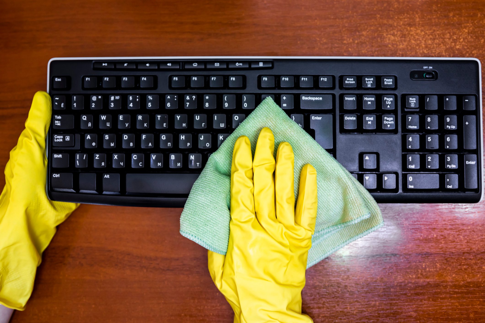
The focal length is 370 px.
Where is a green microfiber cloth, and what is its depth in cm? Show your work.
Position in the image: (331, 178)
Edge pixels: (196, 181), (373, 199)
Size in the image = √((373 - 196)² + (199 - 181)²) = 178 px
Actual size ≈ 17.4 cm
Depth = focal length · actual size / size in the image = 370 · 17.4 / 178 = 36.2 cm
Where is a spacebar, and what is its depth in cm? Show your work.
Position in the image: (160, 183)
Edge pixels: (126, 183), (195, 180)
Size in the image = √((195 - 126)² + (183 - 180)²) = 69 px
Actual size ≈ 7.0 cm
Depth = focal length · actual size / size in the image = 370 · 7.0 / 69 = 37.5 cm
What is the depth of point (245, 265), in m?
0.362
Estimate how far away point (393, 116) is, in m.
0.370
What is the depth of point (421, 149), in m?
0.371
